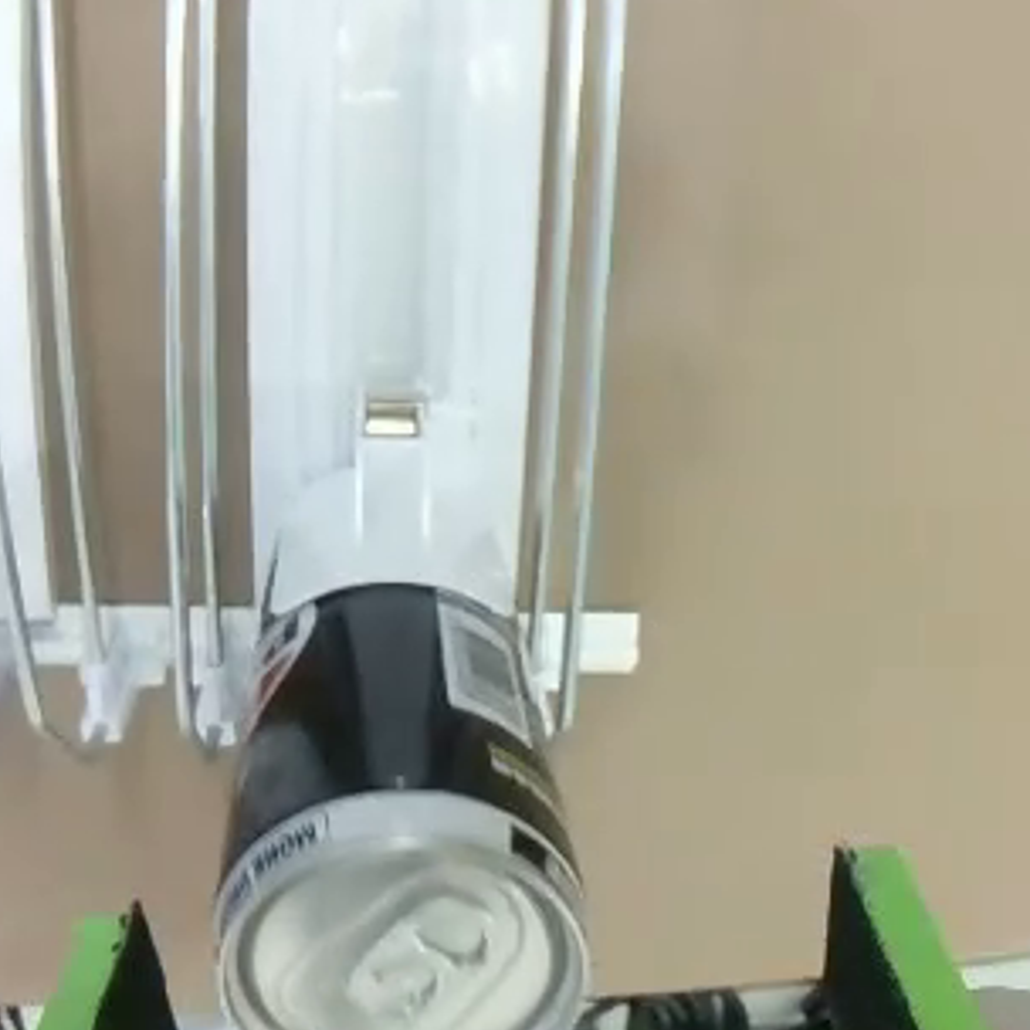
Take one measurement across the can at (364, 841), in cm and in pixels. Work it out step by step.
Physical span: about 5.0 cm
Edge pixels: (228, 841), (570, 841)
Span in the image = 570 - 228 = 342 px
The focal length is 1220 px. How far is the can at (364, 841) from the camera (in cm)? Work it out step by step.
Depth = focal length * physical span / span in the image = 1220 * 5.0 / 342 = 17.8 cm
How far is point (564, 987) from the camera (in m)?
0.172
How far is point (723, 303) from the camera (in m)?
0.283
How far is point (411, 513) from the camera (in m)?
0.253
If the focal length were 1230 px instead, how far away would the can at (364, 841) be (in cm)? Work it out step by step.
Depth = focal length * physical span / span in the image = 1230 * 5.0 / 342 = 18.0 cm
